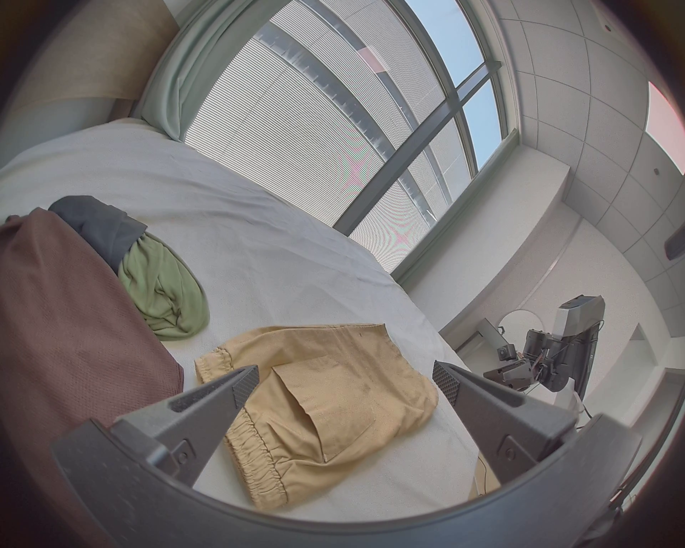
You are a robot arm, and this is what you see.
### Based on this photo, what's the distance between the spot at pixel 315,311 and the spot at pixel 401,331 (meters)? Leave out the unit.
0.400

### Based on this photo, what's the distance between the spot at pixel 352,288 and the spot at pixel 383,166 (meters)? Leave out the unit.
1.265

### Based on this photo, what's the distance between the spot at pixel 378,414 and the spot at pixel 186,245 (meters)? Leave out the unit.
0.412

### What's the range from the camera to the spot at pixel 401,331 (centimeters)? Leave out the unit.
64.9

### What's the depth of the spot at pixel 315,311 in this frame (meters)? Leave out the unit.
0.391

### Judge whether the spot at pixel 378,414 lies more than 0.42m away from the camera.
Nope.

